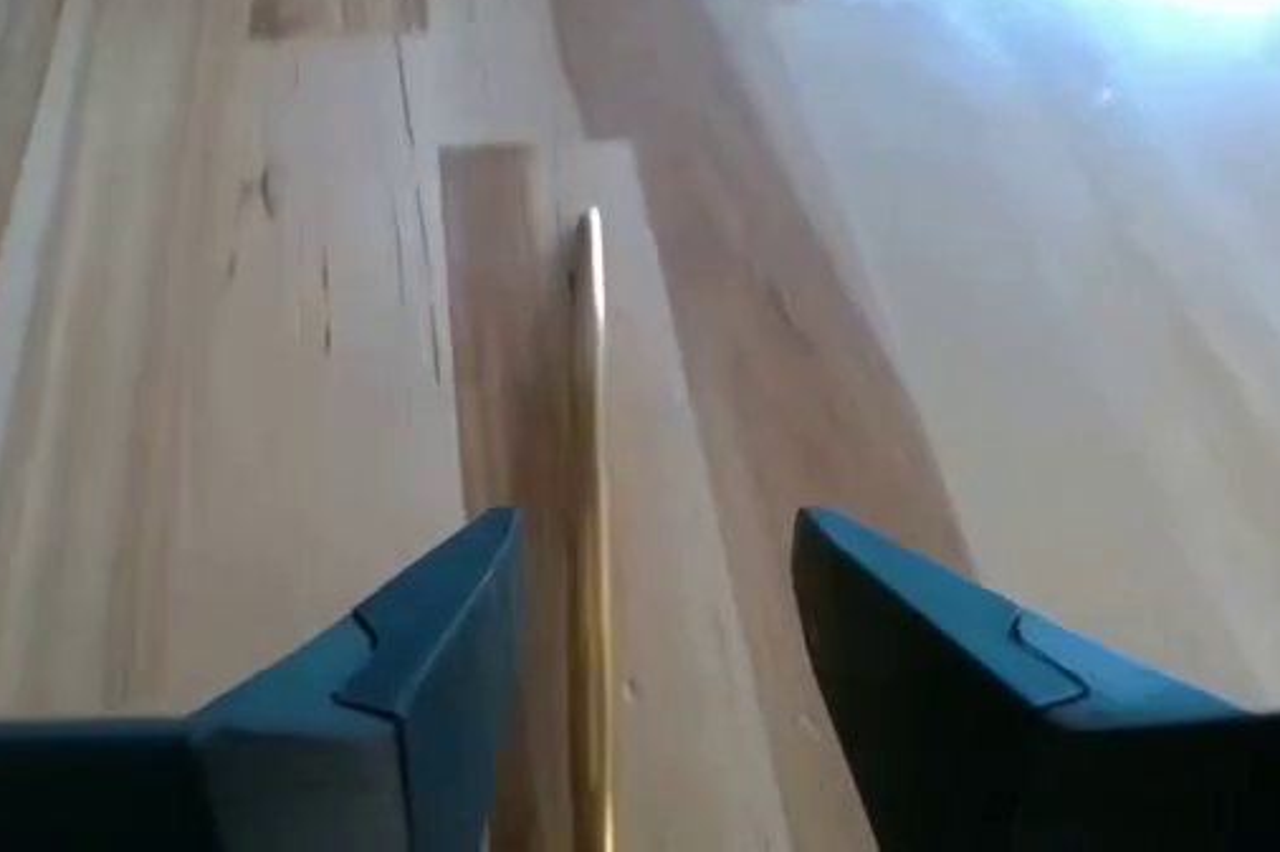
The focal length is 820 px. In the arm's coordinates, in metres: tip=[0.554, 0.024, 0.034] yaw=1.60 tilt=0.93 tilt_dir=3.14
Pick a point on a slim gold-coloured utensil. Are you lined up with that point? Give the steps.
Slim gold-coloured utensil: pixel (590, 565)
Going straight down, the gripper lands at: (648, 615)
Error right in the picture ~ -0.010 m
Error up in the picture ~ 0.008 m
Picture right, in the arm's axes = (cos(yaw), sin(yaw)) = (cos(1.60), sin(1.60)) = (-0.029, 1.000)
Picture up, in the arm's axes = (-sin(yaw), cos(yaw)) = (-1.000, -0.029)
Move = error right * picture right + error up * picture up = -0.010 * (-0.029, 1.000) + 0.008 * (-1.000, -0.029) = (-0.008, -0.010) m
Target = tip + move = (0.554, 0.024) + (-0.008, -0.010) = (0.546, 0.014) m
Distance to move = sqrt((-0.008)**2 + (-0.010)**2) = 0.013 m
Lined up (within 0.02 m)? 0.013 < 0.02, so yes
